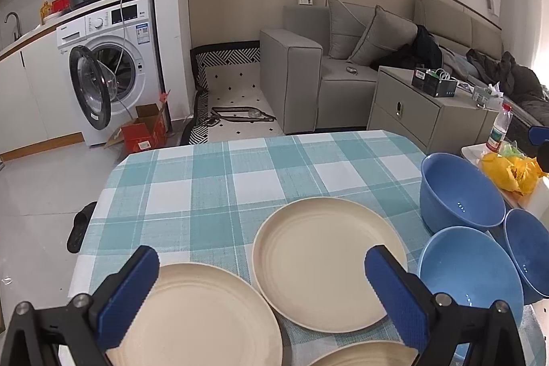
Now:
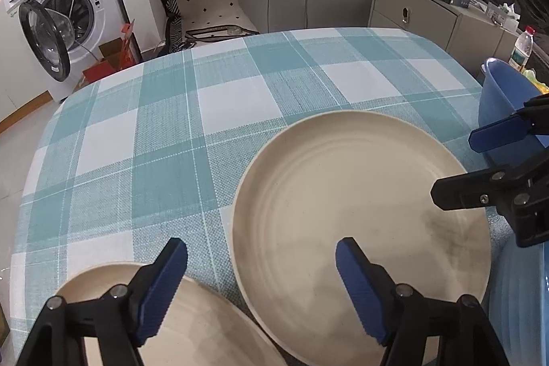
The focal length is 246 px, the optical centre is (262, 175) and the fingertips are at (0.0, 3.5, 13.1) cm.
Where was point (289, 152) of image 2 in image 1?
[286, 218]
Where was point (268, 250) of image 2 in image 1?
[269, 270]
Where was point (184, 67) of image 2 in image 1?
[223, 156]
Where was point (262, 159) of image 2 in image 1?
[270, 221]
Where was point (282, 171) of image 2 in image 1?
[281, 229]
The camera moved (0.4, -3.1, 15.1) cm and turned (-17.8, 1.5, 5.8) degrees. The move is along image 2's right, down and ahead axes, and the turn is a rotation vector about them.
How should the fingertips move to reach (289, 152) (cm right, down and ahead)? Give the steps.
Same point in image 1: (286, 218)
Lens distortion: too large to triangulate
Depth ≈ 18.9 cm
Right of the camera = (x − centre x) × depth ÷ focal length = (289 − 262) × 18.9 ÷ 246 = 2.1 cm
Down from the camera = (y − centre y) × depth ÷ focal length = (152 − 175) × 18.9 ÷ 246 = -1.8 cm
From the fingertips = (right, down, depth) − fingertips = (2.1, -1.8, 18.9) − (0.0, 3.5, 13.1) = (2.1, -5.3, 5.8) cm
Is that point where the fingertips would close? no
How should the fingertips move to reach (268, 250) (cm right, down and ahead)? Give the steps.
Same point in image 1: (269, 270)
Lens distortion: small
With the camera's turn undone = (269, 270) rotated by (17.8, -1.5, -5.8) degrees = (267, 189)
Parallax in y = 189 − 250 = -61 px
Pixels from centre = 189 − 175 = 14 px
Depth = (focal length × move down − pixels from centre × move ahead) ÷ parallax = (246 × (-3.1) − 14 × 15.1) ÷ (-61) = (-762.6 − 211.4) ÷ (-61) = -974 ÷ (-61) = 16.0 cm
Right of the camera ≈ 0.4 cm
Down from the camera ≈ 5.1 cm
From the fingertips = (right, down, depth) − fingertips = (0.4, 5.1, 16.0) − (0.0, 3.5, 13.1) = (0.4, 1.6, 2.9) cm
Is that point where the fingertips would close? no
